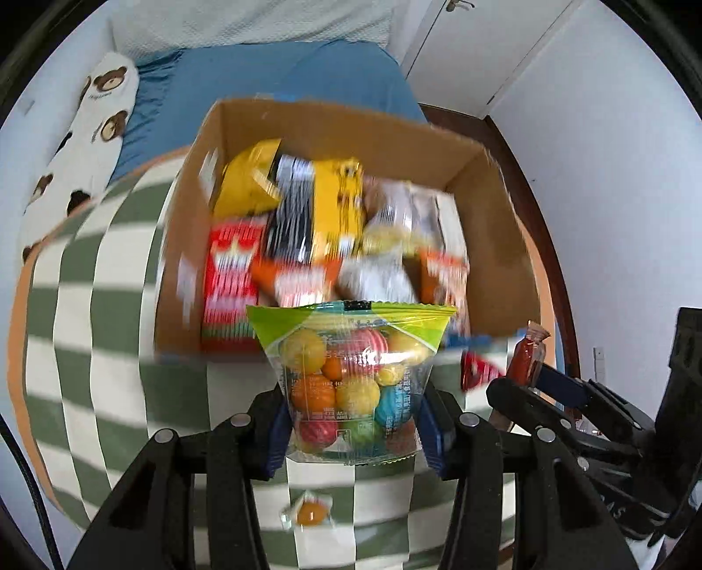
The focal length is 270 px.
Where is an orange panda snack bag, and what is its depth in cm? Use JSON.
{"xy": [293, 286], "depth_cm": 22.0}
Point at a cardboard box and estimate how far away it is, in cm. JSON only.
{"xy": [391, 147], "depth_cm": 27.6}
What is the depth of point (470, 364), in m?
0.301
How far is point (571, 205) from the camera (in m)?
1.275
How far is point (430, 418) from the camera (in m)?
0.083
